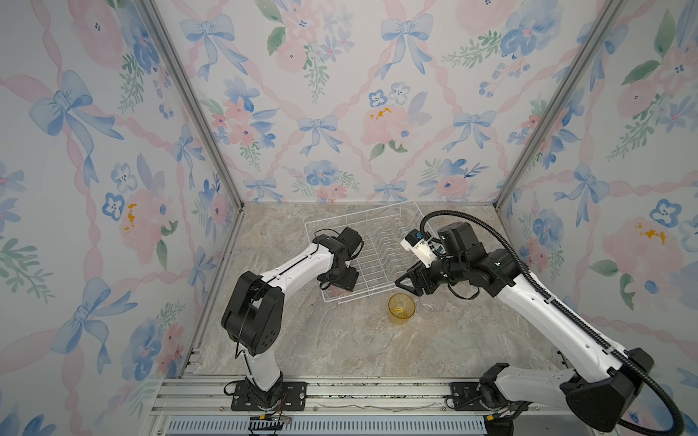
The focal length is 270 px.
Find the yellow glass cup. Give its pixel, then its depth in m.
(401, 307), 0.912 m
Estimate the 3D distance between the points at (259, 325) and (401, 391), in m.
0.515
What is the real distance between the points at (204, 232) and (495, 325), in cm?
106.5
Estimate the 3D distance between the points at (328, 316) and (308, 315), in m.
0.068
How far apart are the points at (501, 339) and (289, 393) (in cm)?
66.1
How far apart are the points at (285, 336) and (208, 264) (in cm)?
42.1
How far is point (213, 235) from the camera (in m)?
1.066
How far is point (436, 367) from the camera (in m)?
0.809
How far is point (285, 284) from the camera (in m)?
0.504
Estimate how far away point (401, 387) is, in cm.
78.2
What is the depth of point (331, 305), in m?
0.926
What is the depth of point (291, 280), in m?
0.523
